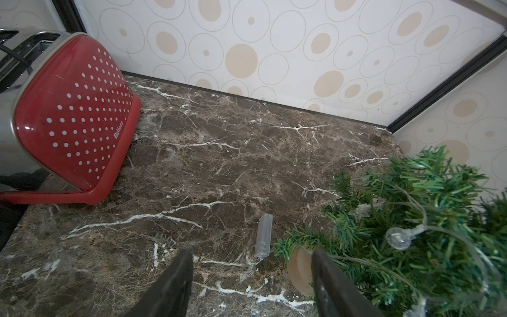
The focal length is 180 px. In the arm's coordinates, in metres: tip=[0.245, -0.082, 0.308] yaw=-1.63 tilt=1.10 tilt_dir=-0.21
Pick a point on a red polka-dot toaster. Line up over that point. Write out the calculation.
Red polka-dot toaster: at (74, 115)
Spot straight below the gripper: (205, 282)
Gap right in the image: about -0.238 m
Gap up in the image: about 0.195 m
Image right, in the arm's axes = (cos(yaw), sin(yaw)) = (cos(-1.63), sin(-1.63)) = (-0.059, -0.998)
Image up, in the arm's axes = (-sin(yaw), cos(yaw)) = (0.998, -0.059)
Move = gap right * image right + gap up * image up = -0.238 * (-0.059, -0.998) + 0.195 * (0.998, -0.059) = (0.209, 0.226) m
Goal = tip + move = (0.245, -0.082) + (0.209, 0.226) = (0.454, 0.144) m
Distance to move = sqrt(0.209^2 + 0.226^2) = 0.308 m
Lined up already (within 0.02 m)? 0.308 >= 0.02, so no
